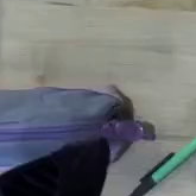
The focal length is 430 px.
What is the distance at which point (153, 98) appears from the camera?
1.482 ft

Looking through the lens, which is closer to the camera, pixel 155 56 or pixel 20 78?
pixel 155 56

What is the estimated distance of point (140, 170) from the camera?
44.9cm

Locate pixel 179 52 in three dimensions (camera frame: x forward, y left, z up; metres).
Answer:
(0.446, -0.084, 0.047)

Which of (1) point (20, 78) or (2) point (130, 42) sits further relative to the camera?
(1) point (20, 78)

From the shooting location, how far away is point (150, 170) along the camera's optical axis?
0.442 m

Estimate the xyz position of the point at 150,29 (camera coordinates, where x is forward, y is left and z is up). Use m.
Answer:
(0.460, -0.055, 0.073)

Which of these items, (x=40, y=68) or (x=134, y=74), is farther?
(x=40, y=68)

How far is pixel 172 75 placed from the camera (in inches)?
17.58

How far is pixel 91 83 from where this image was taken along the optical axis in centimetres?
47.7

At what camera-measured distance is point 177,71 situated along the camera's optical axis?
44.5cm

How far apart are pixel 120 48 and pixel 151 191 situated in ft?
0.506

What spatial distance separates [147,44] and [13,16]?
0.156 m

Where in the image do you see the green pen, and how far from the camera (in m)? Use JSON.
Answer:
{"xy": [184, 153], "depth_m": 0.427}

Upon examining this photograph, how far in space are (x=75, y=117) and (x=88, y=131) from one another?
0.67 inches

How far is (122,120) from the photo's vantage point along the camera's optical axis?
450 millimetres

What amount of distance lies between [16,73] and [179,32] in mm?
185

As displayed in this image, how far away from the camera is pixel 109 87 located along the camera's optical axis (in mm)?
469
